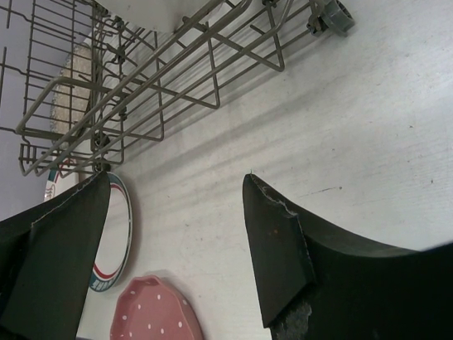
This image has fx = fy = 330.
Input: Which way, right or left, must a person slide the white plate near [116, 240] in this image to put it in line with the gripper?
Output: Right.
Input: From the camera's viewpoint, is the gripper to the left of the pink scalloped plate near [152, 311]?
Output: No.
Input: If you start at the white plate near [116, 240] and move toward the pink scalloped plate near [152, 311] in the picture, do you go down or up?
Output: Down.
